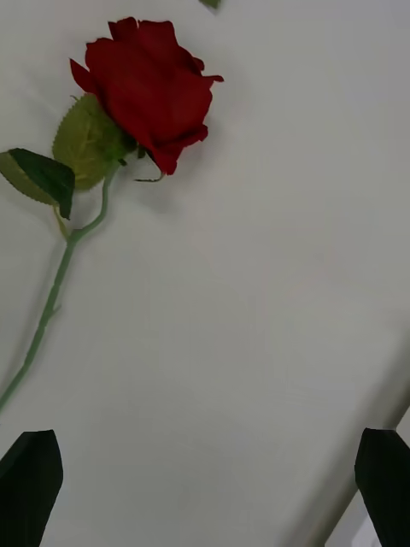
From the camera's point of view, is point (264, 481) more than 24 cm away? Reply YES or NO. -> YES.
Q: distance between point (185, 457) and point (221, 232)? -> Around 20.5 cm.
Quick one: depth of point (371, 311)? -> Around 31.6 cm.
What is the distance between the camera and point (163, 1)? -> Around 23.7 cm.
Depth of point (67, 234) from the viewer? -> Around 25.0 cm.
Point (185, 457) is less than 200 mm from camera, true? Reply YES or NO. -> NO.
